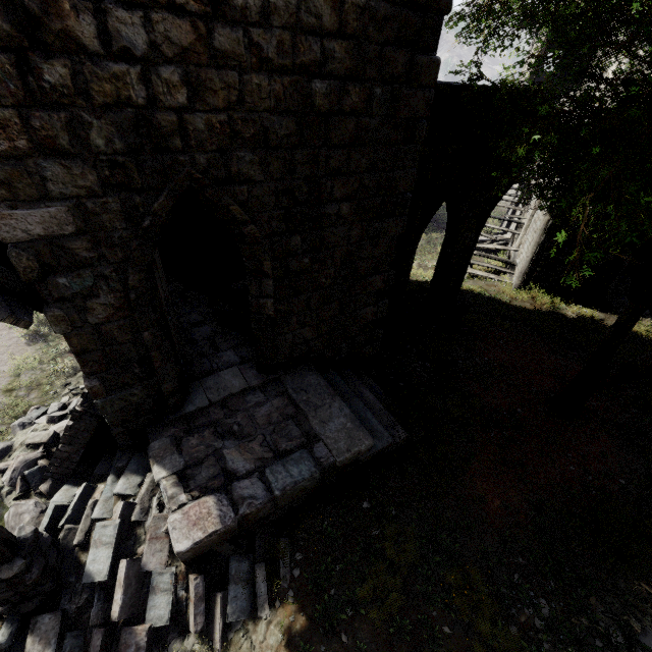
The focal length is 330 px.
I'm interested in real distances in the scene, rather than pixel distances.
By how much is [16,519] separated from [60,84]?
6467 millimetres

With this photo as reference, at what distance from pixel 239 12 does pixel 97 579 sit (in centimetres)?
725

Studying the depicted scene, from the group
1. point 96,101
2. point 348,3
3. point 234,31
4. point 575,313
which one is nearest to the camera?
point 96,101

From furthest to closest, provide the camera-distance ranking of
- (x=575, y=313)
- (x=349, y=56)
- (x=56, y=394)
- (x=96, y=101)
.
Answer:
(x=575, y=313)
(x=56, y=394)
(x=349, y=56)
(x=96, y=101)

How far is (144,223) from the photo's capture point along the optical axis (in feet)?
13.3

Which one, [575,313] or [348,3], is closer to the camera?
[348,3]

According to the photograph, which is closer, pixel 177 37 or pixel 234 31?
pixel 177 37

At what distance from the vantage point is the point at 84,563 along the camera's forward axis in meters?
4.71

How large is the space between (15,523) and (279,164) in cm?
711

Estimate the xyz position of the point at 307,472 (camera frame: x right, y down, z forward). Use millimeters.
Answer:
(-309, 2398, 5348)

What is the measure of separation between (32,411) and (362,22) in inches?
380

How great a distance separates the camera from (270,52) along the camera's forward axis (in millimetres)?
3857

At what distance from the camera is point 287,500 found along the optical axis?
5.34 metres

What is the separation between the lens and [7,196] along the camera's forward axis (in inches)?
130

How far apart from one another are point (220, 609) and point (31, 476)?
4.27 m

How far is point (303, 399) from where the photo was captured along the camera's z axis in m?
6.55

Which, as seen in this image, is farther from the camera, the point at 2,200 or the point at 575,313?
the point at 575,313

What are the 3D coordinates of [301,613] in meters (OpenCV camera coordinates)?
(-0.35, 4.08, 4.62)

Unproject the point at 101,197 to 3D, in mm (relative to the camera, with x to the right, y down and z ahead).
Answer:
(-2568, -1473, 3727)

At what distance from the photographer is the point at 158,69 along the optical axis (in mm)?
3406

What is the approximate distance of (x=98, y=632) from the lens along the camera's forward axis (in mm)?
4184

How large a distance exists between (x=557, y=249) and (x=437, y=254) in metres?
6.25

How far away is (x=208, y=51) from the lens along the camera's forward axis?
11.6 feet
